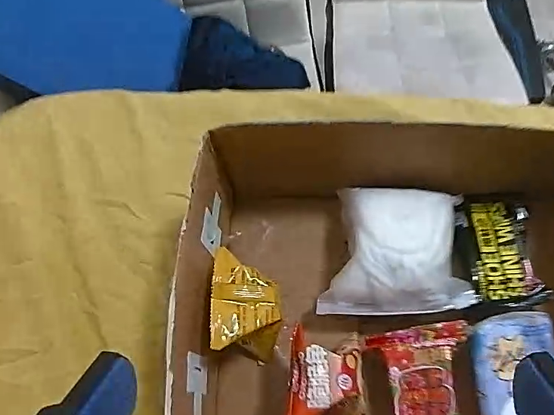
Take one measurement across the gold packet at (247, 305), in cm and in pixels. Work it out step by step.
Actual size ~ 5.4 cm
Opposite edges: (208, 301), (282, 310)
Size in pixels = sqrt((282 - 208)**2 + (310 - 301)**2) = 75 px
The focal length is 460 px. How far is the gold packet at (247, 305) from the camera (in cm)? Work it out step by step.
Depth = focal length * actual size / size in pixels = 460 * 5.4 / 75 = 33.1 cm
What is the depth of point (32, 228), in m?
0.396
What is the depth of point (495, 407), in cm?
30.6
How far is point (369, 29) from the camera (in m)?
0.954
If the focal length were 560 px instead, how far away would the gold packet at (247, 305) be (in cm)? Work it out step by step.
Depth = focal length * actual size / size in pixels = 560 * 5.4 / 75 = 40.3 cm
